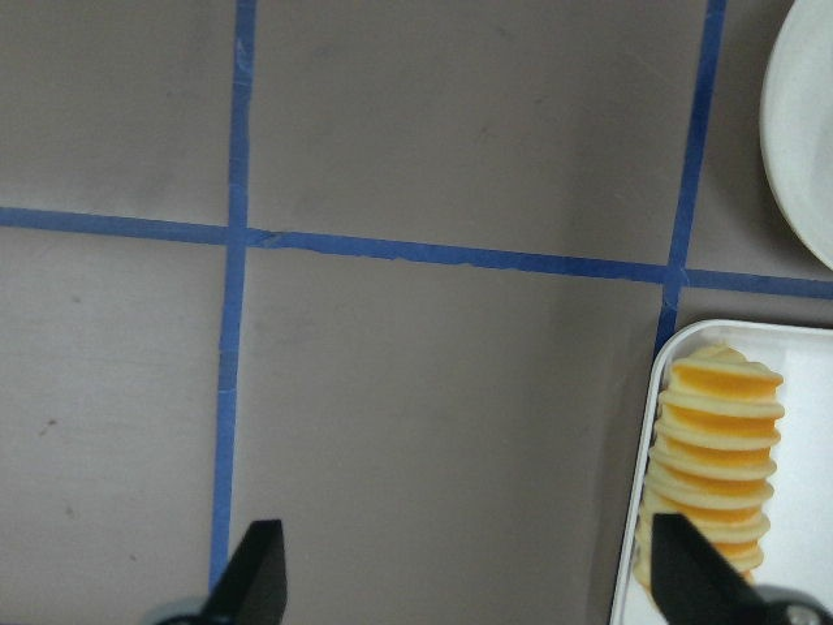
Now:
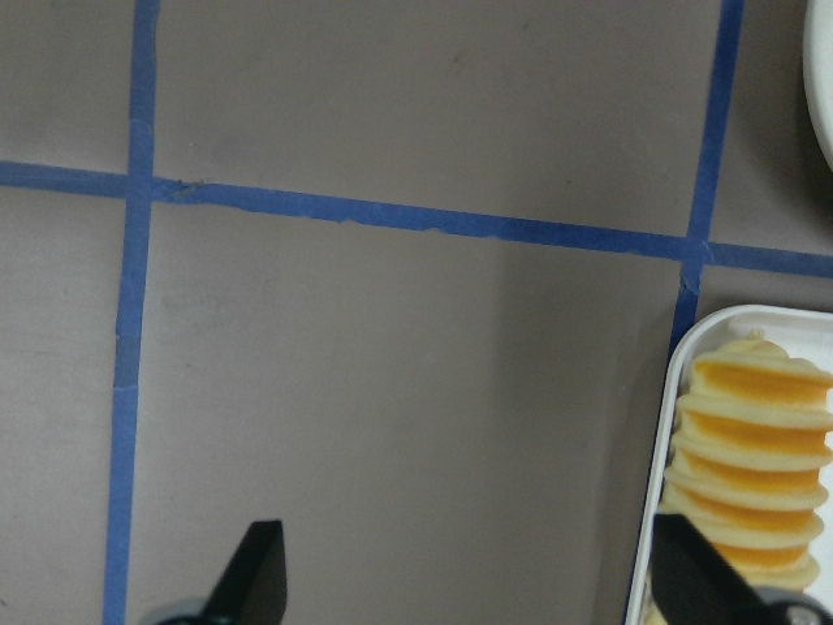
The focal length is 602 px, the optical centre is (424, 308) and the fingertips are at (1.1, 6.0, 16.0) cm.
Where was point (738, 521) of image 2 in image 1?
[704, 489]
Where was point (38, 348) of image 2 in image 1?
[158, 361]
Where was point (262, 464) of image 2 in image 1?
[332, 448]
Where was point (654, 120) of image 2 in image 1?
[641, 173]
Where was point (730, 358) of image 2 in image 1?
[700, 363]
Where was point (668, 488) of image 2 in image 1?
[651, 464]
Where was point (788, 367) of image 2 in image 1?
[743, 369]
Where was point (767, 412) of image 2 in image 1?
[727, 404]
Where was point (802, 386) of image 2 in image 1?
[754, 384]
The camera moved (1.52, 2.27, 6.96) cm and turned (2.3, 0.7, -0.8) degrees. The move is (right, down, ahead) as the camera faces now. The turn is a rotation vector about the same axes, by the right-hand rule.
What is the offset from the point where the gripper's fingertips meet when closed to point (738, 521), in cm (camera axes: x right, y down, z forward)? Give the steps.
Same point in image 1: (704, 489)
Lens distortion: small
With the camera's turn undone = (704, 489) rotated by (-2.3, -0.7, 0.8) degrees = (696, 518)
Parallax in x = 696 - 738 = -42 px
Pixels from centre = 696 - 424 = 272 px
Depth = (focal length × move right - pixels from centre × move ahead) / parallax = (602 × 1.52 - 272 × 6.96) / (-42) = (915.04 - 1893.12) / (-42) = -978.08 / (-42) = 23.3 cm
Right of the camera = (x - centre x) × depth / focal length = (738 - 424) × 23.3 / 602 = 12.2 cm
Down from the camera = (y - centre y) × depth / focal length = (521 - 308) × 23.3 / 602 = 8.2 cm
From the fingertips = (right, down, depth) - fingertips = (12.2, 8.2, 23.3) - (1.1, 6.0, 16.0) = (11.1, 2.2, 7.3) cm
If I closed now, would that point be between the fingertips? no
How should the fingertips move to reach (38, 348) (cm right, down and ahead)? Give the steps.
Same point in image 1: (158, 361)
Lens distortion: small
With the camera's turn undone = (158, 361) rotated by (-2.3, -0.7, 0.8) degrees = (147, 382)
Parallax in x = 147 - 38 = 109 px
Pixels from centre = 147 - 424 = -277 px
Depth = (focal length × move right - pixels from centre × move ahead) / parallax = (602 × 1.52 - (-277) × 6.96) / 109 = (915.04 - (-1927.92)) / 109 = 2842.96 / 109 = 26.1 cm
Right of the camera = (x - centre x) × depth / focal length = (38 - 424) × 26.1 / 602 = -16.7 cm
Down from the camera = (y - centre y) × depth / focal length = (348 - 308) × 26.1 / 602 = 1.7 cm
From the fingertips = (right, down, depth) - fingertips = (-16.7, 1.7, 26.1) - (1.1, 6.0, 16.0) = (-17.8, -4.3, 10.1) cm
If I closed now, would that point be between the fingertips? no
